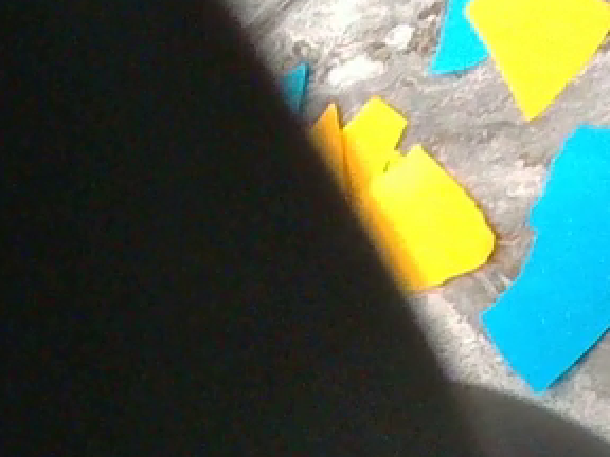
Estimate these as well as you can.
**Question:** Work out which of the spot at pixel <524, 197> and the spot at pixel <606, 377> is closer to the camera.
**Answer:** spot at pixel <606, 377>

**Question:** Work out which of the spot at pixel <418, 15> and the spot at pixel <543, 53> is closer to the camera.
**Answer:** spot at pixel <543, 53>

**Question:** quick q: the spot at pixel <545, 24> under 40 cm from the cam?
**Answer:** Yes.

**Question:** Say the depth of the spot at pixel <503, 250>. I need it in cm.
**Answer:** 31.3

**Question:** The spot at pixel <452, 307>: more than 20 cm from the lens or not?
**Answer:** Yes.

